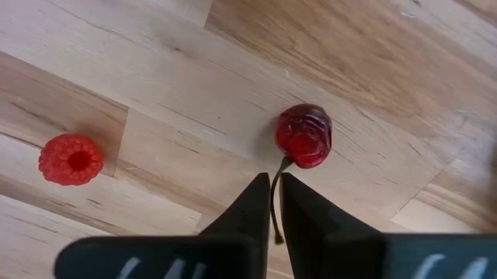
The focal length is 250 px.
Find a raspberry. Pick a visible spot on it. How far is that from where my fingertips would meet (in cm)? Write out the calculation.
Where the fingertips would meet: pixel (278, 182), depth ≈ 10.9 cm
Raspberry: pixel (71, 163), depth ≈ 10.4 cm
Ahead = object depth - fingertip depth = 10.4 - 10.9 = -0.5 cm
Right of the fingertips ≈ -8.6 cm
Down from the fingertips ≈ -0.8 cm
Straight-line distance = √(ahead² + right² + down²) = √((-0.5)² + (-8.6)² + (-0.8)²) = 8.7 cm
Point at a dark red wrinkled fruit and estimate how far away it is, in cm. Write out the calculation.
Position in the image: (303, 135)
Edge pixels: (302, 167), (304, 104)
Size in the image = √((304 - 302)² + (167 - 104)²) = 63 px
Real size ≈ 2.6 cm
Distance from the camera = focal length · real size / size in the image = 250 · 2.6 / 63 = 10.3 cm
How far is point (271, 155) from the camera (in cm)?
11.7
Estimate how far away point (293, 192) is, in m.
0.084
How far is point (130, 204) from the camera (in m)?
0.139
